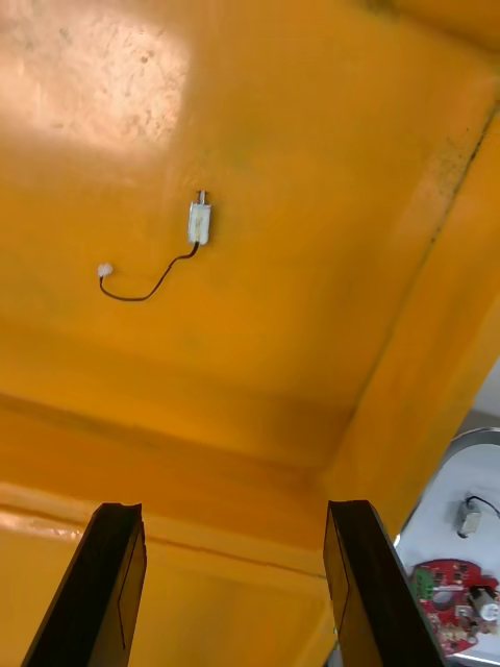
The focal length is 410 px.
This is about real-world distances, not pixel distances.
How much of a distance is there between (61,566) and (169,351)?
204 millimetres

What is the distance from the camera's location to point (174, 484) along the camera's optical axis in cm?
24.5

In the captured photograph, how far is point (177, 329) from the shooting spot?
9.93 inches

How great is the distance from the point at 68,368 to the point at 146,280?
0.257 ft

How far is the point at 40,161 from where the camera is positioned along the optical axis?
0.715ft

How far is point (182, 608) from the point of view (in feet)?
1.09

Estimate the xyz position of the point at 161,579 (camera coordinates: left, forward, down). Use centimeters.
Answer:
(6.2, 32.1, 20.3)

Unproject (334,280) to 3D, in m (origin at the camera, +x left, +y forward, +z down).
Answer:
(-0.056, 0.244, -0.025)

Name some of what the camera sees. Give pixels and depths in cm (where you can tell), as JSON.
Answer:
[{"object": "circuit board", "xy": [452, 603], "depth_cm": 32.7}, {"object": "bin wall", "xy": [418, 344], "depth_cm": 22.7}, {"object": "thin wire", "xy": [195, 249]}]

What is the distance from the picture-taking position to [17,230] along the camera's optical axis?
0.23m

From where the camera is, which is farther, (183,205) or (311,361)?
(311,361)

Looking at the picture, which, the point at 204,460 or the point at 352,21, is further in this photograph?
the point at 204,460

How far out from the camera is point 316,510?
258 millimetres

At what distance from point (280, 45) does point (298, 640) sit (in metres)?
0.36

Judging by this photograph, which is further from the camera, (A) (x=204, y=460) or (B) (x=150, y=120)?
(A) (x=204, y=460)

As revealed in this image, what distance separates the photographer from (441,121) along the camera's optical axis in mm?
215

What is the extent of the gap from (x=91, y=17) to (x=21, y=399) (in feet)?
0.73

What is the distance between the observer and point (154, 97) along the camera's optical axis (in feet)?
0.69
